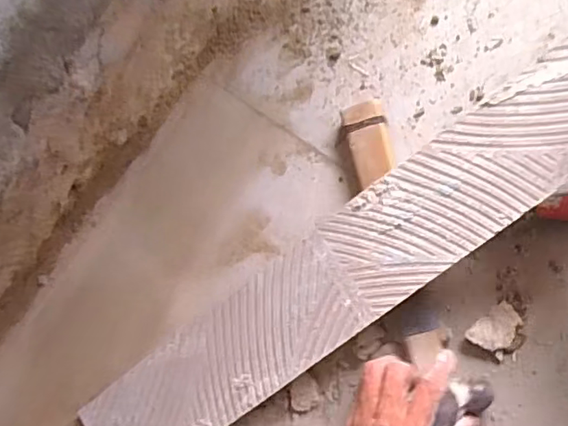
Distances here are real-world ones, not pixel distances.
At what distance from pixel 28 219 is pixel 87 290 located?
92 millimetres

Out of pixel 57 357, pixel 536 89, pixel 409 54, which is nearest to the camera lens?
pixel 536 89

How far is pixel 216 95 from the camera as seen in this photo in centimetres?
57.9

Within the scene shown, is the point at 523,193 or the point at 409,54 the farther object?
the point at 409,54

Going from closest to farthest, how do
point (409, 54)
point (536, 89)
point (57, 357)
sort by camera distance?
point (536, 89)
point (409, 54)
point (57, 357)

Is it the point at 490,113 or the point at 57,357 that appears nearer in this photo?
the point at 490,113

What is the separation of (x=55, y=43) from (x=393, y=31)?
30.4 centimetres

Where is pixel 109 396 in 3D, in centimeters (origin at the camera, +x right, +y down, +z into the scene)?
(-16.2, 17.4, 55.3)

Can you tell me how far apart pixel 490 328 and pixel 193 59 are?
396mm

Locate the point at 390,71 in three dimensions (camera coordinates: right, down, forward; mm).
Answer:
(107, -141, 531)

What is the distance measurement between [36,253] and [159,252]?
0.379 feet

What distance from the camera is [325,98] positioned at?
0.548 meters

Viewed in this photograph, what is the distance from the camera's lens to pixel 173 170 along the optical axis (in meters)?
0.582

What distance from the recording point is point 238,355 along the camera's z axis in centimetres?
50.2

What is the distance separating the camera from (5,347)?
59.7cm

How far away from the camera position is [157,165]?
587 mm

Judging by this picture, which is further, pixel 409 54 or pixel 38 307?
pixel 38 307

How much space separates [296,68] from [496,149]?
23.2 centimetres

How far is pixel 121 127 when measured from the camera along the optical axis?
1.837 ft

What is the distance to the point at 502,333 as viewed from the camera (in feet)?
1.528

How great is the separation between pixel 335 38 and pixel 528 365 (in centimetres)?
36.9

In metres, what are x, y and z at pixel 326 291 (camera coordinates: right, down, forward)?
(0.038, 0.068, 0.469)

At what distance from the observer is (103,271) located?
58.2cm
